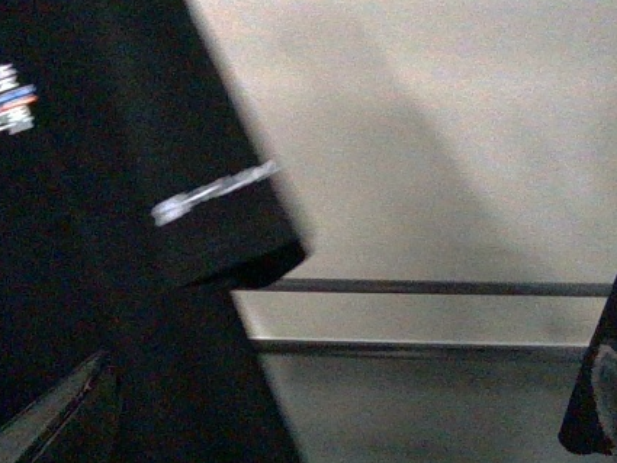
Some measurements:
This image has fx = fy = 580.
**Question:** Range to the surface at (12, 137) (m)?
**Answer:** 0.265 m

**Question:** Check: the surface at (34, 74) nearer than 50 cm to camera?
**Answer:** Yes

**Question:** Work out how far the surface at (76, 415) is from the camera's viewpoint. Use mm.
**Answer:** 83 mm

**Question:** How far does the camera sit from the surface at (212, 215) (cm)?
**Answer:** 23.9 cm

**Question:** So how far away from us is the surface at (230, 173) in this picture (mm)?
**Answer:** 243 mm

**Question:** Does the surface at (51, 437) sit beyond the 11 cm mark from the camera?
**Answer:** No

